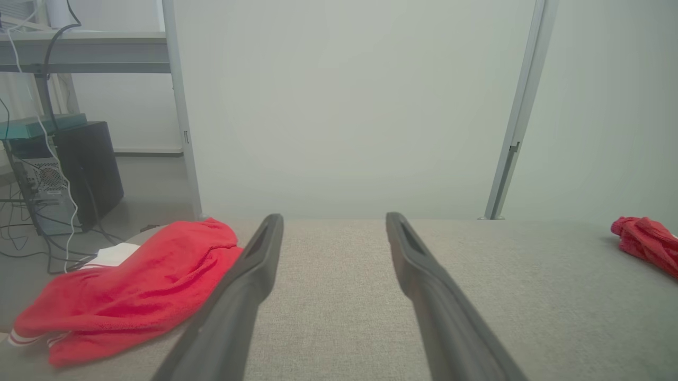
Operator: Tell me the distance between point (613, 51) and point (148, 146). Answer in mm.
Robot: roughly 3512 millimeters
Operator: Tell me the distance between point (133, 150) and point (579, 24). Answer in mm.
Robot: roughly 3527 millimeters
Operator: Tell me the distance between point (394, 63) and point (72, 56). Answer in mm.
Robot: roughly 930 millimeters
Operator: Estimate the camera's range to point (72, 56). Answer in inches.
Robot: 27.7 inches or so.
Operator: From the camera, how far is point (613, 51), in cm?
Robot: That's 71.9 centimeters.
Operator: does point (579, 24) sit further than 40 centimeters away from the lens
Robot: yep
